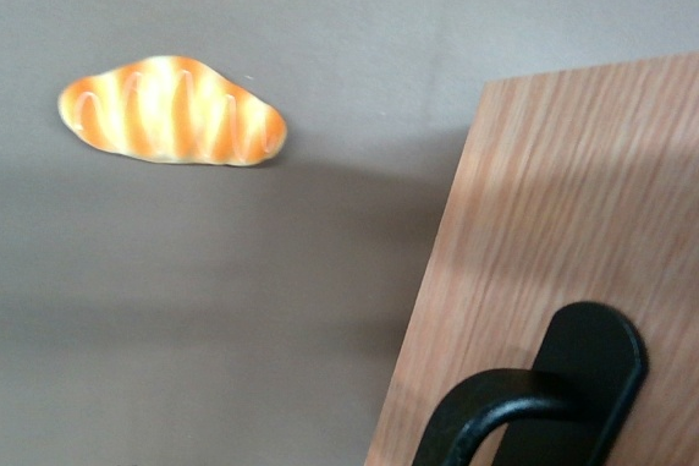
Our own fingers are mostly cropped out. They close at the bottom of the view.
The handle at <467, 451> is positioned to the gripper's right.
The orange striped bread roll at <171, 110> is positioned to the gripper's left.
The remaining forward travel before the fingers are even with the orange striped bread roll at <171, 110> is 5.6in.
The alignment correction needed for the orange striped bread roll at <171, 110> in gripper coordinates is 2.8in left and 5.6in up.
